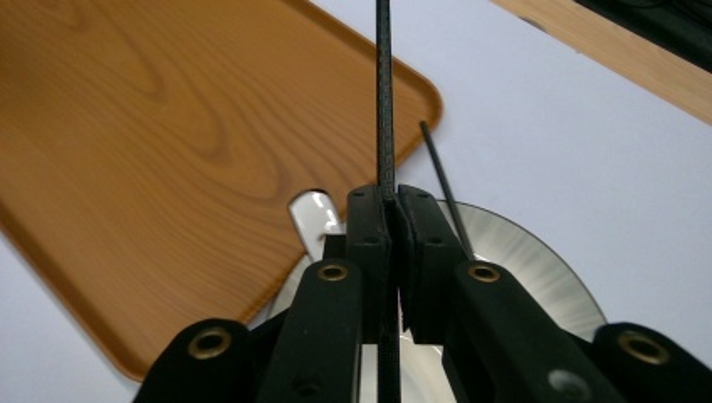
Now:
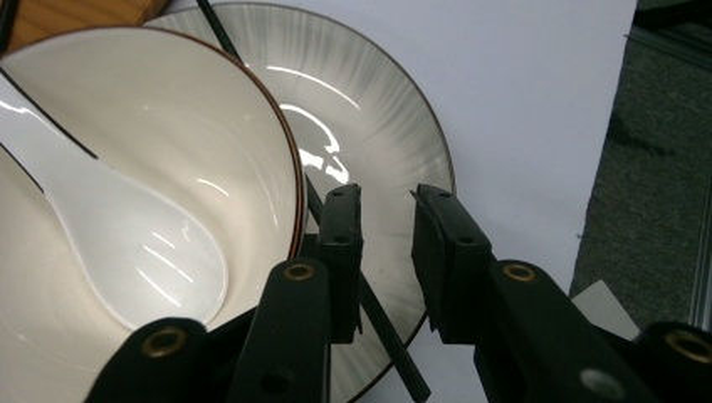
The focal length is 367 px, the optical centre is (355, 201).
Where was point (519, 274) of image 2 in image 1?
on the gripper
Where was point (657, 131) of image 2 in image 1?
out of view
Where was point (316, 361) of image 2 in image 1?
on the gripper
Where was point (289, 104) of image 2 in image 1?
hidden
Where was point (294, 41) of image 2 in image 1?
[504, 243]
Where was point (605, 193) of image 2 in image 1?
hidden
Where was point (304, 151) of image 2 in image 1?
hidden
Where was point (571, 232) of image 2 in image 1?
out of view
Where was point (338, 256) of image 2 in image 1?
on the gripper
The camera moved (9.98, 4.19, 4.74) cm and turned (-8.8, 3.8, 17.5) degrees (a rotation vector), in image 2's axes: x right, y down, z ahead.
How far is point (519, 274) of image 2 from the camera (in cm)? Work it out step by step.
Same point in image 1: it moves with the camera, so can't triangulate
Depth ≈ 7.2 cm
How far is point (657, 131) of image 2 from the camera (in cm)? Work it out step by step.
Same point in image 1: out of view, so can't triangulate
Depth ≈ 92.4 cm
